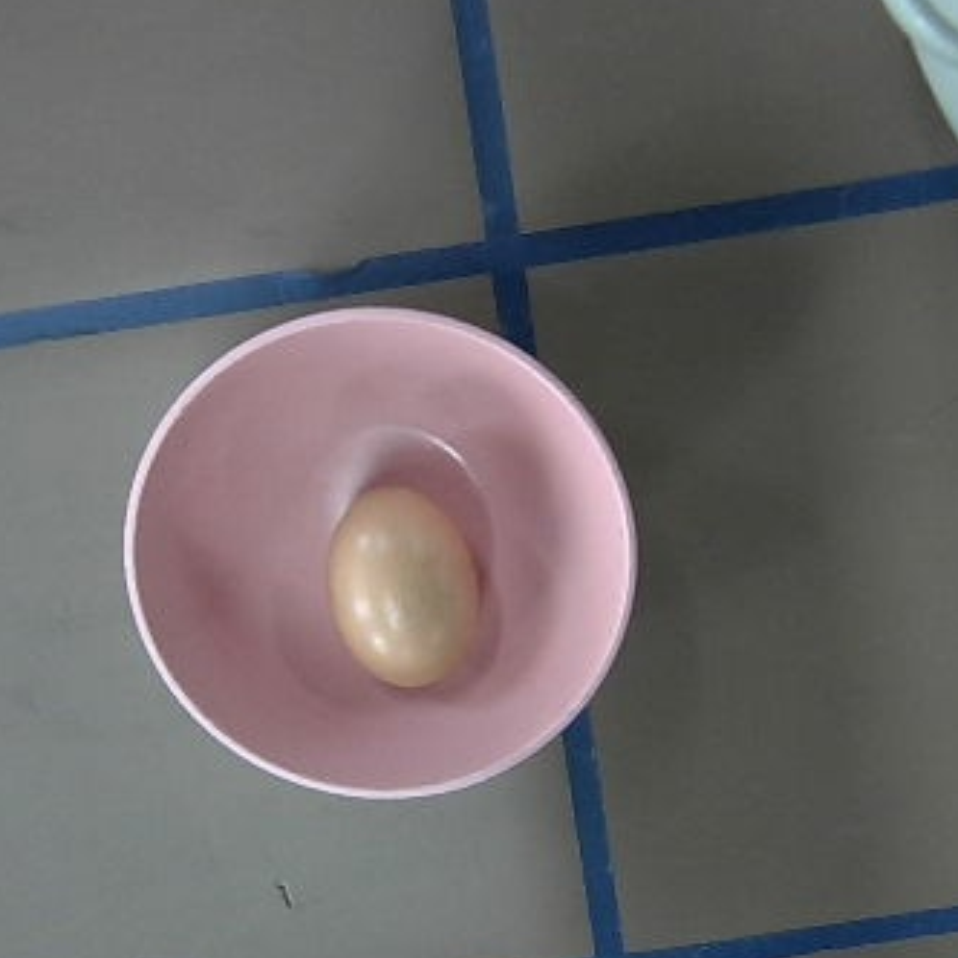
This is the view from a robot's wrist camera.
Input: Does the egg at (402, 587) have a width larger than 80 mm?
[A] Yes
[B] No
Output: B
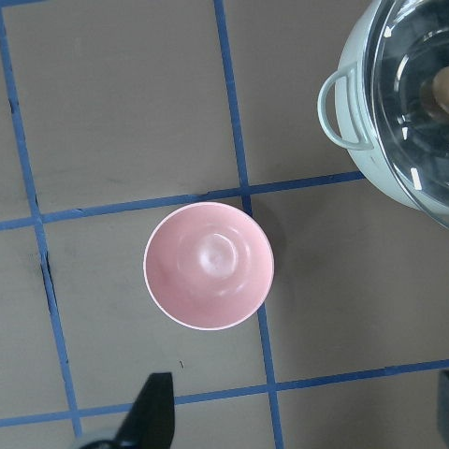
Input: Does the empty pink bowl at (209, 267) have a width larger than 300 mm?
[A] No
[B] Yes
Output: A
